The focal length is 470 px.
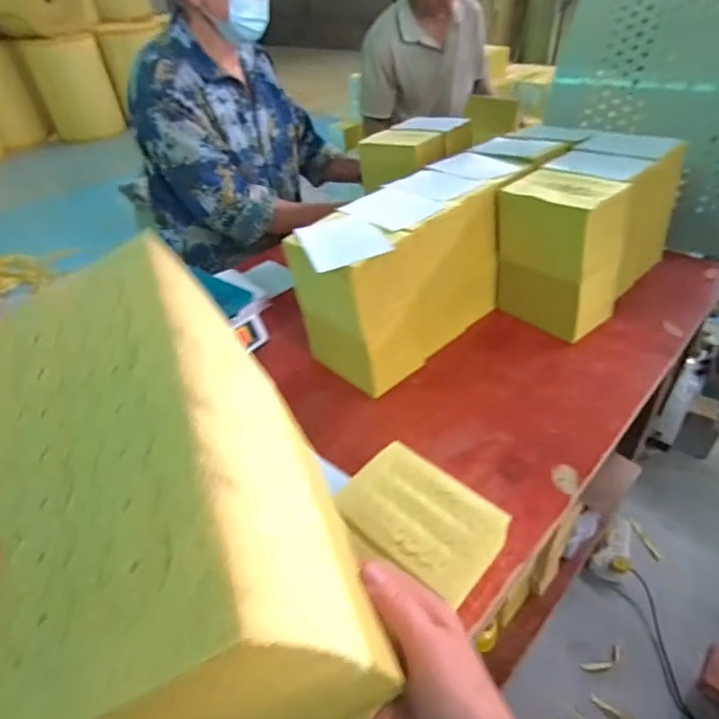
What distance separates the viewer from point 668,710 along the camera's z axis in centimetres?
110.5

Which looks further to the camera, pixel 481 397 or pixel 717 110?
pixel 717 110

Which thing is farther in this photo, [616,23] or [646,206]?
[616,23]

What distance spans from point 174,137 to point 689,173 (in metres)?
1.044

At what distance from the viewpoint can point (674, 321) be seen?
2.647 ft

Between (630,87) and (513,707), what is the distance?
138.7 centimetres

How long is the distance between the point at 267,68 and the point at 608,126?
0.797 metres

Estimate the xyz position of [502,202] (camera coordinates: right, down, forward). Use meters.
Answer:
(0.233, -0.257, 0.772)

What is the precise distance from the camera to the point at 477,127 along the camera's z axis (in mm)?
1349

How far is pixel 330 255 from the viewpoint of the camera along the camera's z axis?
2.120 feet

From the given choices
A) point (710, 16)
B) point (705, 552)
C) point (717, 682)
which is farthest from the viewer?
point (705, 552)

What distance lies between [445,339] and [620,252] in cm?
31.9

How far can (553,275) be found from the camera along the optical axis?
0.759 m

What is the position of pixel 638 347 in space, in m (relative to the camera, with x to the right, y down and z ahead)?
(0.454, -0.019, 0.770)

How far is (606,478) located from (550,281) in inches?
19.44

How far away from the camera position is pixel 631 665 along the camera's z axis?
1.173m

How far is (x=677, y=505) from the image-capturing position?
4.989 feet

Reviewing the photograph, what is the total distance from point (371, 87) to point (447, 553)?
141.3cm

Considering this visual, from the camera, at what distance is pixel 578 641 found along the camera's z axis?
47.80 inches

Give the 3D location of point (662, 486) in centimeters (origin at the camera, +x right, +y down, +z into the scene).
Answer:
(100.5, 42.1, 156.6)

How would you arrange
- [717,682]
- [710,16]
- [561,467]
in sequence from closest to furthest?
1. [561,467]
2. [710,16]
3. [717,682]

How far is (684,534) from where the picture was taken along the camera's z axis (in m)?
1.478

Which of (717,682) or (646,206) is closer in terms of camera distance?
(646,206)
